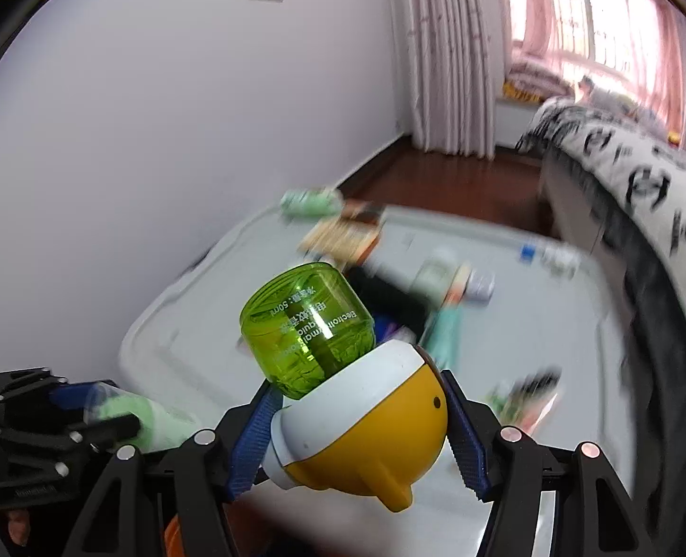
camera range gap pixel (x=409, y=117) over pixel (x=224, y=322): 1423 mm
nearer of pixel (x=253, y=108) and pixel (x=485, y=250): Pixel (x=485, y=250)
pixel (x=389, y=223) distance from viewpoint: 461 mm
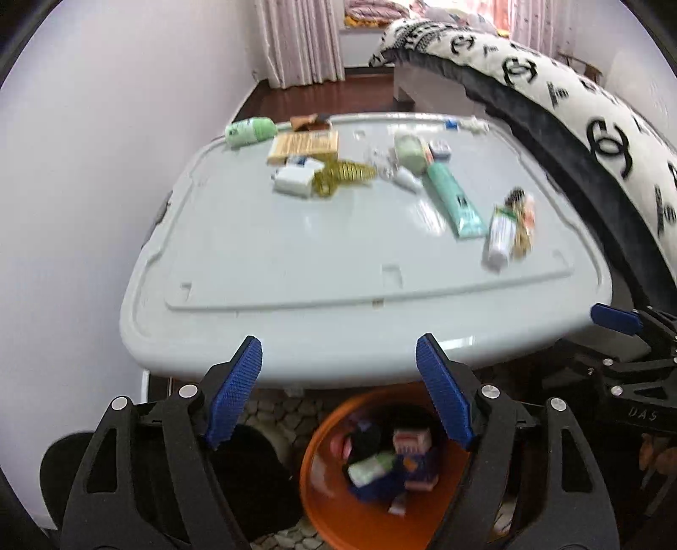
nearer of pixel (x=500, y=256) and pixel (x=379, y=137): Pixel (x=500, y=256)
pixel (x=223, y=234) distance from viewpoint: 296 mm
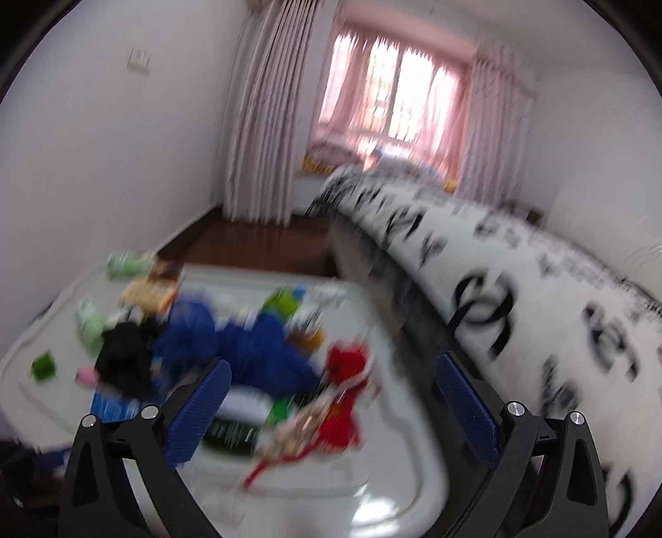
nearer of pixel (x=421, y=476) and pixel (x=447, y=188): Pixel (x=421, y=476)
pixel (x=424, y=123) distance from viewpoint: 2325 mm
